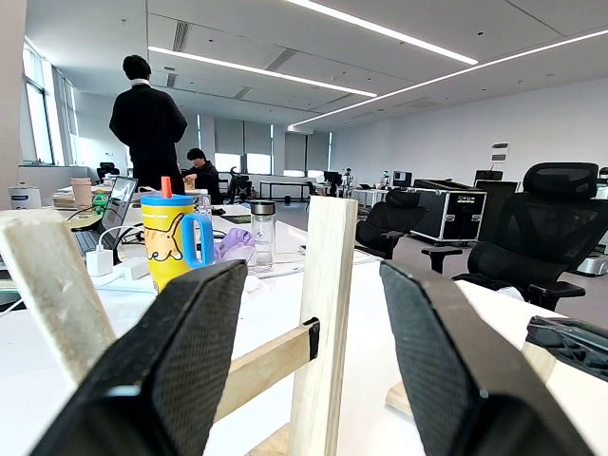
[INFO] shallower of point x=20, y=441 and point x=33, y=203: point x=20, y=441
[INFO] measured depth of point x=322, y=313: 8.3 inches
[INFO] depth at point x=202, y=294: 2.7 inches
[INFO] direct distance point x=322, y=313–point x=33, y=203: 50.7 inches
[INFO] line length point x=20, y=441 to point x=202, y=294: 13.6 inches
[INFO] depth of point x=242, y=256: 27.6 inches
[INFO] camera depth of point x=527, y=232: 53.9 inches
